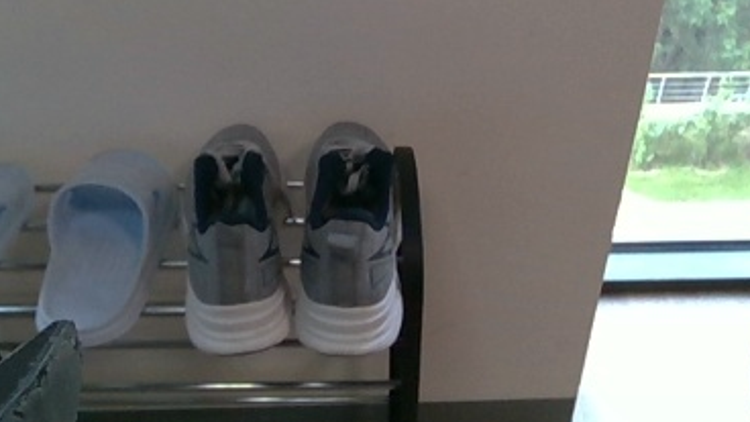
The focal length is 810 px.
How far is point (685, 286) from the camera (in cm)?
127.4
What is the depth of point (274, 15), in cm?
63.6
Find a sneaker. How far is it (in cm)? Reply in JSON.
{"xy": [349, 300], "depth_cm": 58.3}
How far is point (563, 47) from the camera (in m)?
0.657
